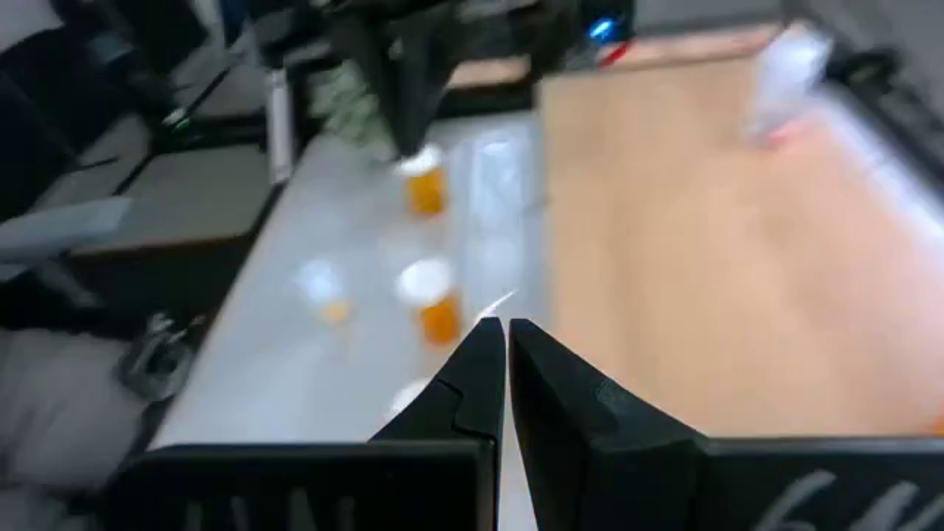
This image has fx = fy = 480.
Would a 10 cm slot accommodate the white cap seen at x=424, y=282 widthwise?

Yes.

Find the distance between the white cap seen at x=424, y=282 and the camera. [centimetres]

39.7 cm.

